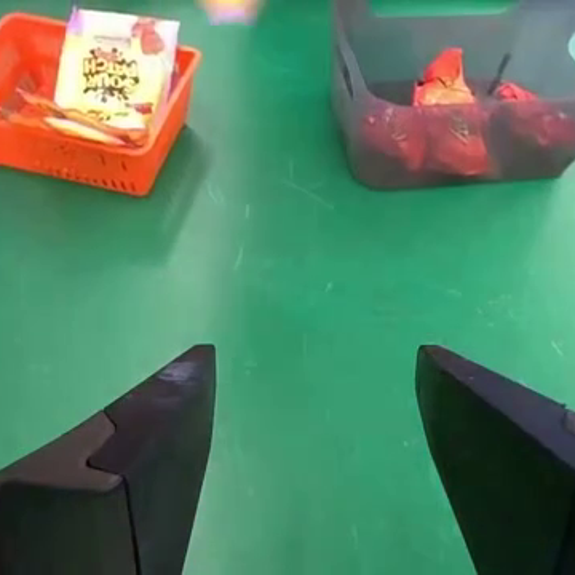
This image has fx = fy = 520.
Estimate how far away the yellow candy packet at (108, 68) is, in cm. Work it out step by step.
Physical size ≈ 7.1 cm
Edge pixels: (61, 61), (170, 79)
Size in pixels = √((170 − 61)² + (79 − 61)²) = 110 px
Depth = focal length × physical size / size in pixels = 520 × 7.1 / 110 = 33.6 cm
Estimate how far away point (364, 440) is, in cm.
28.5
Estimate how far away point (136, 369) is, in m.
0.300
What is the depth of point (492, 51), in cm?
44.6
